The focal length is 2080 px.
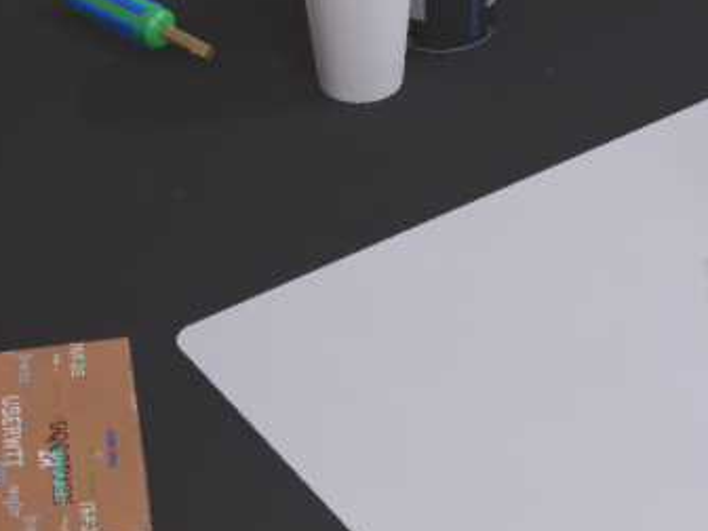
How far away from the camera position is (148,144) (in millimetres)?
1122

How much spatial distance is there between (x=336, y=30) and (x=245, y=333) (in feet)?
0.666

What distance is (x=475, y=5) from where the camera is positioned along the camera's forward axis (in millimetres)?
1164

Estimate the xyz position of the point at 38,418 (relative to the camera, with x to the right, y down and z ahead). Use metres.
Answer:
(-0.127, 0.061, 0.834)

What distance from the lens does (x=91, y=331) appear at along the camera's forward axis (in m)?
1.001

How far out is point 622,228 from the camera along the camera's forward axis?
41.33 inches

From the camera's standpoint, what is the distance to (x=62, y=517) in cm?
79.1

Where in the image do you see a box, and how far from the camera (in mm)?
(64,517), 791 mm

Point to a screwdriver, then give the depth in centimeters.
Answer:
(129, 13), 118.6 centimeters

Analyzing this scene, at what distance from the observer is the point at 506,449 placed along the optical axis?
92.7cm

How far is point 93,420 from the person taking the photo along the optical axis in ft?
2.731

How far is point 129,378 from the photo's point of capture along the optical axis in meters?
0.852

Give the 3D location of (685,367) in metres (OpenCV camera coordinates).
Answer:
(0.154, 0.048, 0.966)
